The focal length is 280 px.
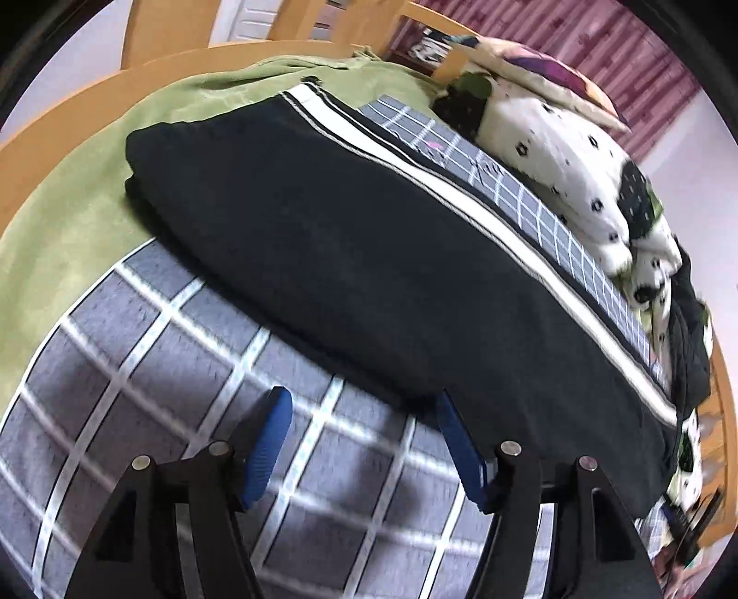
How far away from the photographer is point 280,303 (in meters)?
0.118

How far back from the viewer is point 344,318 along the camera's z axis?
0.406ft

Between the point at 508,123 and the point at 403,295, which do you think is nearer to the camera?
the point at 403,295

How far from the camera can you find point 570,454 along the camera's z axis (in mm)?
148

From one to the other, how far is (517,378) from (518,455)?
0.332ft

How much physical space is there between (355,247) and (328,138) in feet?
0.330

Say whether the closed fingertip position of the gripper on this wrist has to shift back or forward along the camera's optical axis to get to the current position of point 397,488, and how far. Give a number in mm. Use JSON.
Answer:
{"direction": "back", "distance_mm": 25}

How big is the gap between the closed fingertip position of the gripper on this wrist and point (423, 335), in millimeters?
41

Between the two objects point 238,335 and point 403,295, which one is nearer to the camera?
point 238,335

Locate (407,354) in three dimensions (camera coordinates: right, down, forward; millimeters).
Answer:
(20, 16, 130)

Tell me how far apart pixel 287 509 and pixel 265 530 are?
12 millimetres

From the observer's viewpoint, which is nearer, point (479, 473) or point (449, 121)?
point (479, 473)

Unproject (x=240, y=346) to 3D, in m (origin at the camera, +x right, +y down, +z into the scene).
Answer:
(-0.050, 0.011, 0.106)

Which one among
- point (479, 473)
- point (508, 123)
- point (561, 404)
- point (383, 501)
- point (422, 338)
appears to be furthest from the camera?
point (508, 123)

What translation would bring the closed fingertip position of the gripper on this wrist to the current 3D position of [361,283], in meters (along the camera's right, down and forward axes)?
(-0.001, -0.052, 0.004)

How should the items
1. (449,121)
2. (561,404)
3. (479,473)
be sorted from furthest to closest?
(449,121), (561,404), (479,473)

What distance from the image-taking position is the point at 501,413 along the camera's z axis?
14.2 centimetres

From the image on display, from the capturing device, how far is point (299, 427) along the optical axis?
0.336 ft

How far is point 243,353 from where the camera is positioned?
0.105 m

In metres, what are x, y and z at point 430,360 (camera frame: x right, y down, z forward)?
(0.032, 0.020, 0.135)

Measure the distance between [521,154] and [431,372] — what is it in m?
0.469

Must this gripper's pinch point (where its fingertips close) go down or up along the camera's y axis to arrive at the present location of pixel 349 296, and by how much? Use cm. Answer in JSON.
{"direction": "up", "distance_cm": 4.5}

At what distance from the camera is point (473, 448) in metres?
0.073

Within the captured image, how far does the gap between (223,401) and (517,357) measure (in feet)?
0.542

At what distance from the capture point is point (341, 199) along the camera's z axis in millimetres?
151

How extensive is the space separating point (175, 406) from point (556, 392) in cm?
22.4

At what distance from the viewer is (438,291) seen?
15.4 centimetres
